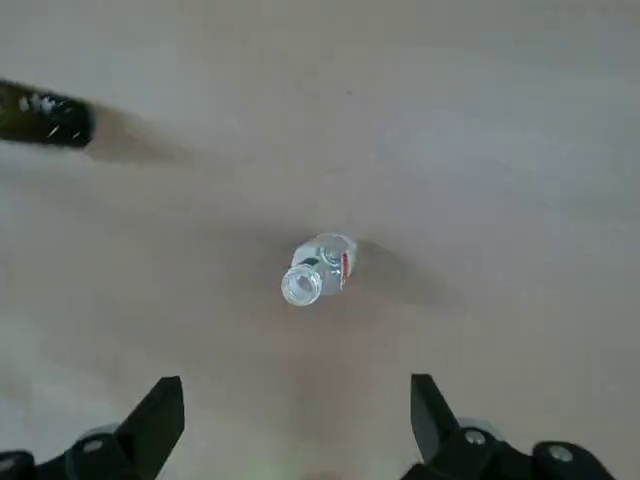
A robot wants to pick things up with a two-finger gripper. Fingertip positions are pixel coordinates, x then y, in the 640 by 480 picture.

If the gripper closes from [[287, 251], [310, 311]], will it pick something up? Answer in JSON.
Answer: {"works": true}

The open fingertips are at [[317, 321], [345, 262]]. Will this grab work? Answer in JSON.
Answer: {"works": false, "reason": "slips"}

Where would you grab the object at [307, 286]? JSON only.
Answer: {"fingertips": [[289, 255], [328, 300]]}

